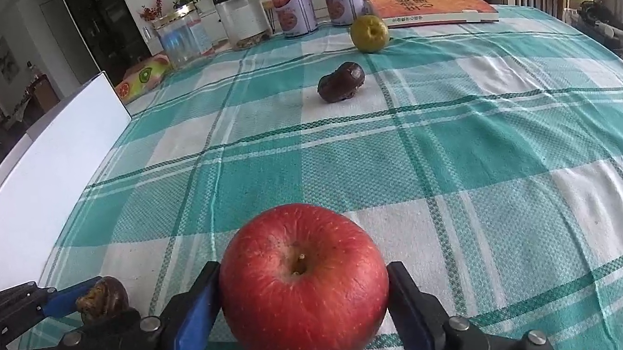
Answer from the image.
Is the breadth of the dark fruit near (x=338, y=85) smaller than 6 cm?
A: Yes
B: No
A
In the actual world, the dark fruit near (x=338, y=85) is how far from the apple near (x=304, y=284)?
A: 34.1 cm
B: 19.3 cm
B
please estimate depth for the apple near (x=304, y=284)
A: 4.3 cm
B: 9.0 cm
B
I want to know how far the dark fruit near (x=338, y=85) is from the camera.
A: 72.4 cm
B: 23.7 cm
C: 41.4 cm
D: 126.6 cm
B
